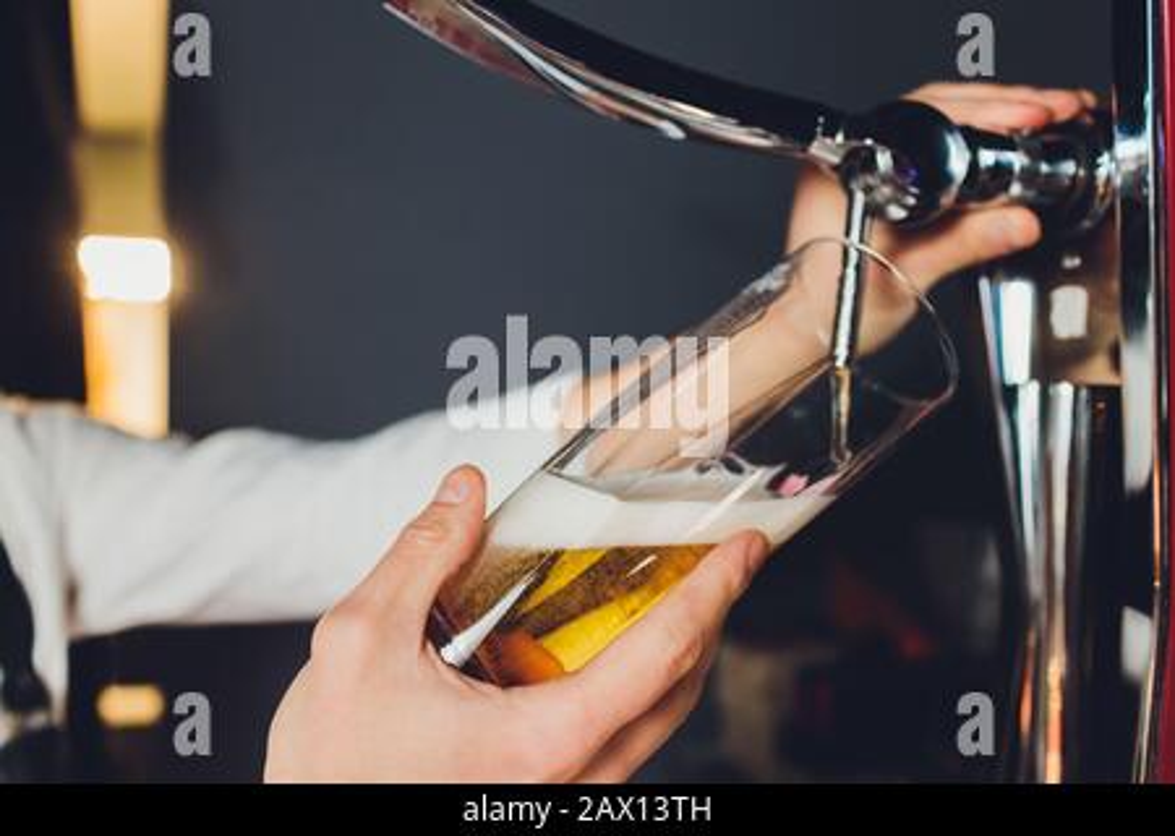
The beer glass at x=693, y=463 is how far from the camera?
57.8 centimetres
What's the biggest dimension of the beer glass at x=693, y=463?
17.5 centimetres
What's the minimum gripper opening that fits around the beer glass at x=693, y=463?
6.9 centimetres
